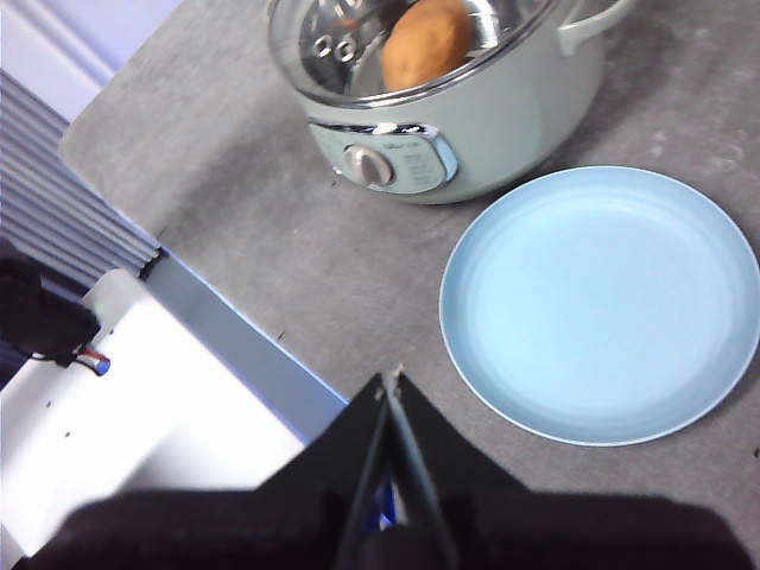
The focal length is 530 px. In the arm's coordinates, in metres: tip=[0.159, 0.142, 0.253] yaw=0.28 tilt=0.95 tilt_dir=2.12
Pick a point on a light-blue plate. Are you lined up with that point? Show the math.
Light-blue plate: at (600, 291)
Going straight down, the gripper lands at: (519, 516)
Gap right in the picture ~ 0.073 m
Gap up in the picture ~ 0.142 m
Picture right, in the arm's axes = (cos(yaw), sin(yaw)) = (cos(0.28), sin(0.28)) = (0.961, 0.276)
Picture up, in the arm's axes = (-sin(yaw), cos(yaw)) = (-0.276, 0.961)
Move = gap right * picture right + gap up * picture up = 0.073 * (0.961, 0.276) + 0.142 * (-0.276, 0.961) = (0.031, 0.157) m
Goal = tip + move = (0.159, 0.142) + (0.031, 0.157) = (0.190, 0.299) m
Length of the move = sqrt(0.031**2 + 0.157**2) = 0.160 m
Lined up (within 0.02 m)? 0.160 >= 0.02, so no
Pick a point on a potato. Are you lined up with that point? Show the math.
Potato: at (429, 42)
Going straight down, the gripper lands at: (519, 516)
Gap right in the picture ~ -0.018 m
Gap up in the picture ~ 0.320 m
Picture right, in the arm's axes = (cos(yaw), sin(yaw)) = (cos(0.28), sin(0.28)) = (0.961, 0.276)
Picture up, in the arm's axes = (-sin(yaw), cos(yaw)) = (-0.276, 0.961)
Move = gap right * picture right + gap up * picture up = -0.018 * (0.961, 0.276) + 0.320 * (-0.276, 0.961) = (-0.106, 0.303) m
Goal = tip + move = (0.159, 0.142) + (-0.106, 0.303) = (0.053, 0.445) m
Length of the move = sqrt((-0.106)**2 + 0.303**2) = 0.321 m
Lined up (within 0.02 m)? 0.321 >= 0.02, so no
